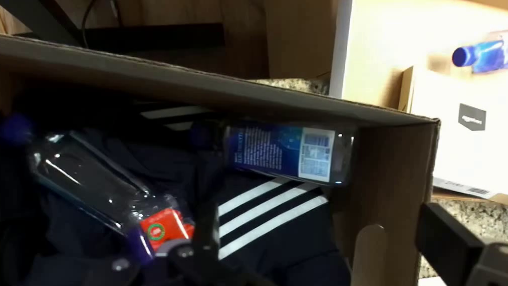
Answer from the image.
(1) Work out how long the blue-labelled bottle is.
Solution: 17.1 centimeters.
(2) What's the depth of the red label in this frame?
Solution: 35.5 centimeters.
(3) As seen in the photo, which lies farther from the camera: the cardboard tray or the blue-labelled bottle?
Solution: The cardboard tray.
(4) Determine whether the blue-labelled bottle is wider than 3 centimeters.
Solution: Yes.
